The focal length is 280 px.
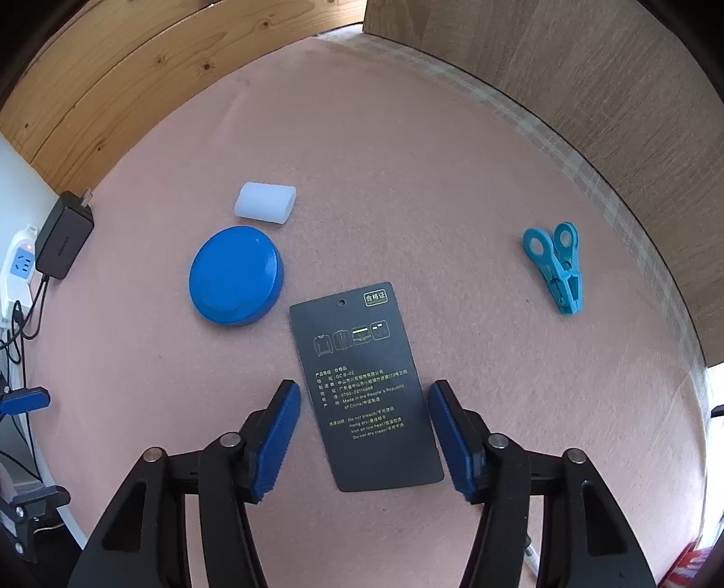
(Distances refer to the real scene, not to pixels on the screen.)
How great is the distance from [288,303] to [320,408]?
0.052 metres

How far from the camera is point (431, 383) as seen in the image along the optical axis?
0.402ft

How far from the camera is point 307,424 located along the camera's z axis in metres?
0.120

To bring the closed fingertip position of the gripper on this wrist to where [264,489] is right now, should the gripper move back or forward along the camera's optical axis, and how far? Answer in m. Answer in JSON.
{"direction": "back", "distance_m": 0.063}

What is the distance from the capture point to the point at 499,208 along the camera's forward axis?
14.1cm

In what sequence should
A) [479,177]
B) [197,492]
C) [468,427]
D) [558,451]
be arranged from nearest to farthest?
[197,492], [468,427], [558,451], [479,177]

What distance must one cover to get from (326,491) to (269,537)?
47mm

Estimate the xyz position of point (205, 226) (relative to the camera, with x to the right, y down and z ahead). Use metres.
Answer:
(-0.093, -0.052, 0.140)

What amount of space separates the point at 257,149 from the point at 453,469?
201mm

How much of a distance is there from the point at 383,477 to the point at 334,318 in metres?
0.079

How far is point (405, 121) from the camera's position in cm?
15.5

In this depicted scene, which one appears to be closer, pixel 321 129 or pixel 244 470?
pixel 244 470

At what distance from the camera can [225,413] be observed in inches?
4.75

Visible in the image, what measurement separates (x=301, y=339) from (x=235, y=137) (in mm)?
154

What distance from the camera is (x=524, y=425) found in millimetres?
117

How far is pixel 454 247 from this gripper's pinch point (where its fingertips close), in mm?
85

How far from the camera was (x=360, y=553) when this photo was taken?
0.105m

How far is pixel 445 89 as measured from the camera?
165mm

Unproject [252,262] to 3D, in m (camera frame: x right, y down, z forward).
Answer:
(-0.051, -0.024, 0.122)

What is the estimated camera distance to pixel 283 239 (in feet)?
0.450

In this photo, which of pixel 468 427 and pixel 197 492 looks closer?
pixel 197 492

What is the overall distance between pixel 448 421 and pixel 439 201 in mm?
113

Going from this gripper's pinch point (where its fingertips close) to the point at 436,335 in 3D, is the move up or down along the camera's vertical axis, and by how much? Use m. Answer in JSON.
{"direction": "up", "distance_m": 0.027}

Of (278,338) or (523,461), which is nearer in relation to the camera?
(523,461)

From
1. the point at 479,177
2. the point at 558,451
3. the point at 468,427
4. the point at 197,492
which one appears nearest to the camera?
the point at 197,492

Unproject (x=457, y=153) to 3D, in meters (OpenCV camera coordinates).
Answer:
(0.060, -0.102, 0.149)

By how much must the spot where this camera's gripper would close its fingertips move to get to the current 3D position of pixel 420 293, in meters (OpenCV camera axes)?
(0.026, -0.046, 0.002)
